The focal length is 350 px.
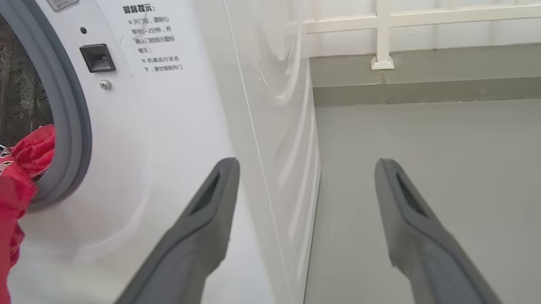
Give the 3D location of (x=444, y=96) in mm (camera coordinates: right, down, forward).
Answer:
(557, -178, 1049)

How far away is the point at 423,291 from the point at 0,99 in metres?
0.786

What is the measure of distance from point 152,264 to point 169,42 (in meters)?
0.195

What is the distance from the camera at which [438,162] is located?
2.727 feet

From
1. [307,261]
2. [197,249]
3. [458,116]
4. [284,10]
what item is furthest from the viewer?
[458,116]

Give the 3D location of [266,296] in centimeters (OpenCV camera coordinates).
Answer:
(-0.4, 16.7, 39.9)

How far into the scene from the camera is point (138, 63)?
0.821 ft

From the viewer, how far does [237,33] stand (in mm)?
289

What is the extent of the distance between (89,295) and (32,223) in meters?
0.121

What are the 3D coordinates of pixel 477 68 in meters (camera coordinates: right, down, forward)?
(0.680, -0.274, 1.066)

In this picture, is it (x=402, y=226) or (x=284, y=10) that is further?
(x=284, y=10)

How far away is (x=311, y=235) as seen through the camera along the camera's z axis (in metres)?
0.682

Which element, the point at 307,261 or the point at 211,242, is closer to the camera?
the point at 211,242

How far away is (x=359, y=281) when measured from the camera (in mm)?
606

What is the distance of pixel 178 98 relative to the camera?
26.1 cm

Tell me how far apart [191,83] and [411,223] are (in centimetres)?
20.6

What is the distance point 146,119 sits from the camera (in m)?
0.281

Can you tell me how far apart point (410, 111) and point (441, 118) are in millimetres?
98

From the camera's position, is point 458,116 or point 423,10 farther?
point 423,10

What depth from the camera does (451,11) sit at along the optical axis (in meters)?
1.047

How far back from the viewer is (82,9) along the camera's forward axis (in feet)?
0.843

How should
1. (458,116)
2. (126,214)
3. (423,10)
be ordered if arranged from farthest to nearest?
(423,10) → (458,116) → (126,214)

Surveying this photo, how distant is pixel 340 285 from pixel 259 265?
11.80 inches
